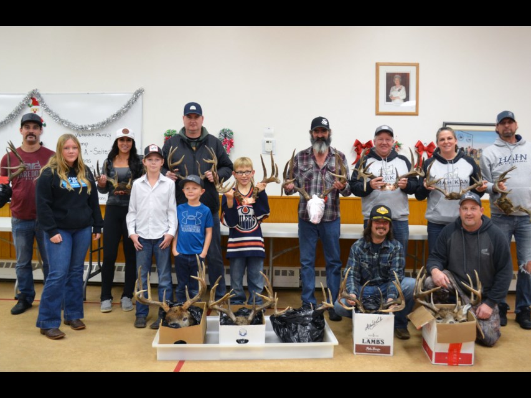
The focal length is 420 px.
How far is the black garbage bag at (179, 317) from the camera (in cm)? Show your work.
Opposite edges: (161, 317), (203, 313)
Real size: about 37.1 cm
Size in the image = sqrt((203 - 161)^2 + (317 - 313)^2) = 42 px
Depth = focal length * real size / size in the image = 420 * 37.1 / 42 = 371.0 cm
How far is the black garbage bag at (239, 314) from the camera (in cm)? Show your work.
Opposite edges: (219, 316), (264, 316)
Real size: about 38.9 cm
Size in the image = 264 - 219 = 45 px
Depth = focal length * real size / size in the image = 420 * 38.9 / 45 = 363.1 cm
